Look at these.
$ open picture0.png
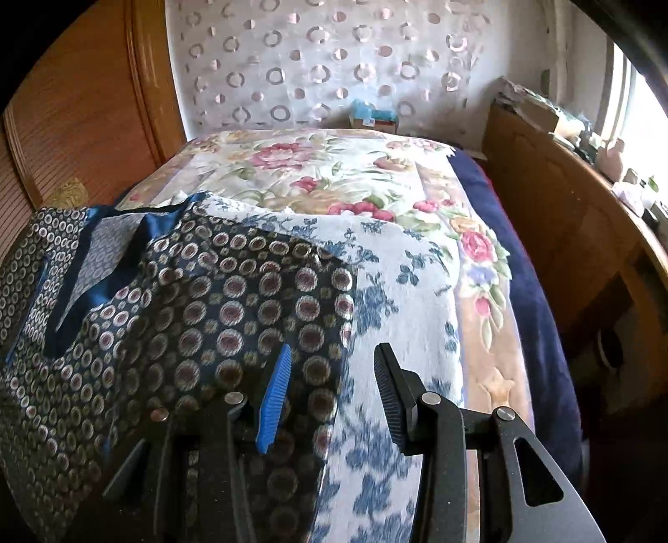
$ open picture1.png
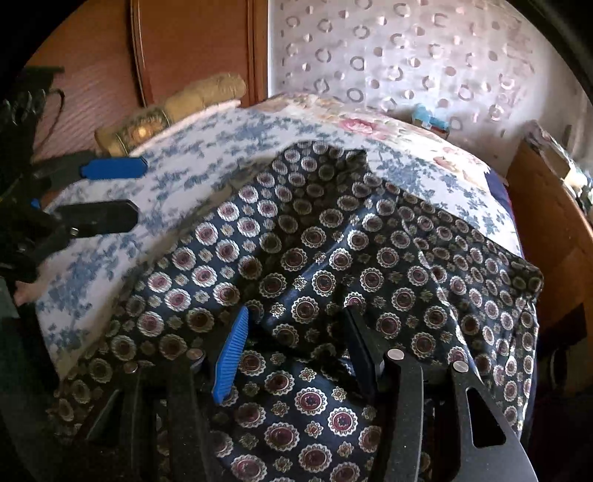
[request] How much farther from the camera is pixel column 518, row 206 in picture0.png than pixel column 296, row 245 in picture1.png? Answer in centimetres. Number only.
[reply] 98.2
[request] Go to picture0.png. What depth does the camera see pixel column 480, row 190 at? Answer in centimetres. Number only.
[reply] 77.7
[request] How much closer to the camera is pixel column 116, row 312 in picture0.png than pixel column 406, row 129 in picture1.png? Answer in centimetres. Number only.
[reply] 91.3
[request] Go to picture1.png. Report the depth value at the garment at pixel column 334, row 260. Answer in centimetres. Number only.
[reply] 16.0
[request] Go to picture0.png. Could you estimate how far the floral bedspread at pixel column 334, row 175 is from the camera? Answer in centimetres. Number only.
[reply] 77.8
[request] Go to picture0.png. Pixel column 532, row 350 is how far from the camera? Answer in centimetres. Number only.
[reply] 38.9
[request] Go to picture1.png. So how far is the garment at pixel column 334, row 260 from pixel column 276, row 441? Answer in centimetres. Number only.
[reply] 12.1
